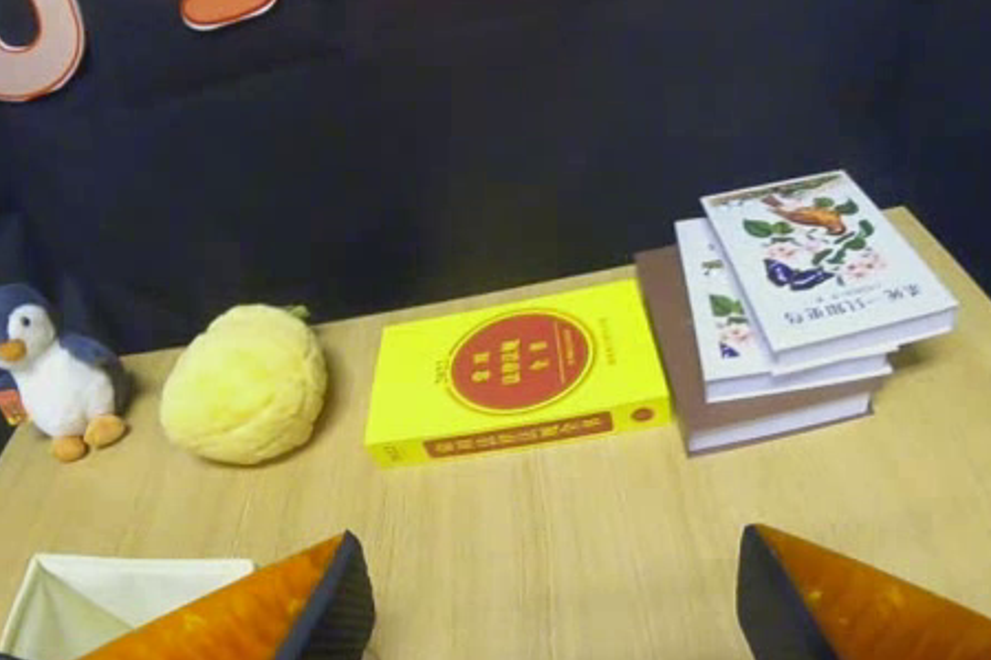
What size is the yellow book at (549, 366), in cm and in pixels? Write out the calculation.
Physical size: about 26.0 cm
Opposite edges: (370, 397), (654, 349)
Size in pixels = sqrt((654 - 370)^2 + (397 - 349)^2) = 288 px
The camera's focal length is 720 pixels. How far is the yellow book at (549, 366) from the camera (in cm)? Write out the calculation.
Depth = focal length * physical size / size in pixels = 720 * 26.0 / 288 = 65.0 cm
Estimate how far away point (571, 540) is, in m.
0.500
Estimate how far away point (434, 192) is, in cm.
81.9
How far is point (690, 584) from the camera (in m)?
0.446
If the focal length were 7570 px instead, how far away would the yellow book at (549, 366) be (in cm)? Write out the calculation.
Depth = focal length * physical size / size in pixels = 7570 * 26.0 / 288 = 683.4 cm
